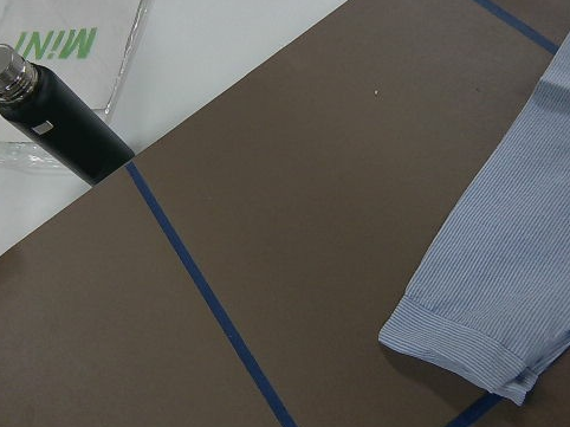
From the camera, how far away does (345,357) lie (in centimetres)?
45.6

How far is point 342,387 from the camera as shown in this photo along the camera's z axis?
447mm

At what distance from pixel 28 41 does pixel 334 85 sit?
23.48 inches

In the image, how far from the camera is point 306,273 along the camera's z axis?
49.5 cm

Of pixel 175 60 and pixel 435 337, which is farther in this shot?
pixel 175 60

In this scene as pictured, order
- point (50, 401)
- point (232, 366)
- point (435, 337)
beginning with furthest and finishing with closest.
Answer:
point (50, 401), point (232, 366), point (435, 337)

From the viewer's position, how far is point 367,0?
60.6 cm

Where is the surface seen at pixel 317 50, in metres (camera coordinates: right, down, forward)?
(0.036, -0.179, 0.597)

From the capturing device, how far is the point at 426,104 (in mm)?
532

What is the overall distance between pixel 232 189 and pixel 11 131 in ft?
1.500

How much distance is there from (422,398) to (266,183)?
0.241 metres

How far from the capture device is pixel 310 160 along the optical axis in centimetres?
54.2

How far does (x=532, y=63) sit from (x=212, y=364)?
16.08 inches

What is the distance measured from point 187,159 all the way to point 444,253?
0.280m

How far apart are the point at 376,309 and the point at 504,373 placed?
0.109 metres

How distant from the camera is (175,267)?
0.534 metres

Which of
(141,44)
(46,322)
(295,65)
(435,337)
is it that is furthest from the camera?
(141,44)

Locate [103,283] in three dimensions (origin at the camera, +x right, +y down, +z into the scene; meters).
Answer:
(-0.179, 0.069, 0.549)

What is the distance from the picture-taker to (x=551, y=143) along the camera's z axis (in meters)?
0.479

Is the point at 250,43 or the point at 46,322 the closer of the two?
the point at 46,322

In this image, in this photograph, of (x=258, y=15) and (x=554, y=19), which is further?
(x=258, y=15)

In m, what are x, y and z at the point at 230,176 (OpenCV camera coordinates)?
(-0.056, -0.037, 0.559)

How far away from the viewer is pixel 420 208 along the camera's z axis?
19.32 inches
